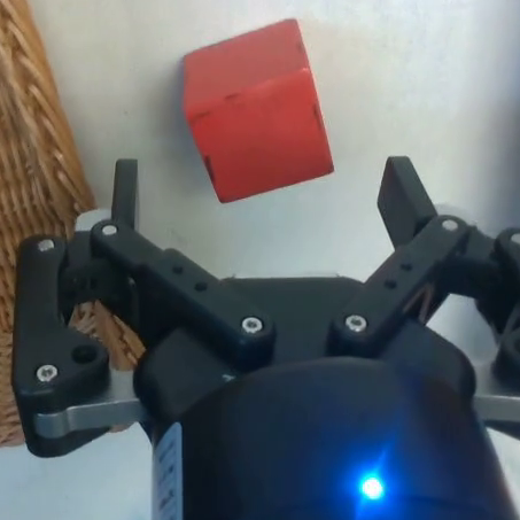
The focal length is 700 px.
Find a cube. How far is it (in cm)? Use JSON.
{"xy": [257, 108], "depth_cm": 25.8}
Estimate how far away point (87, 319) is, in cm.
37.6
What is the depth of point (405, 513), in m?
0.095
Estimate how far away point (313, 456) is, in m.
0.103
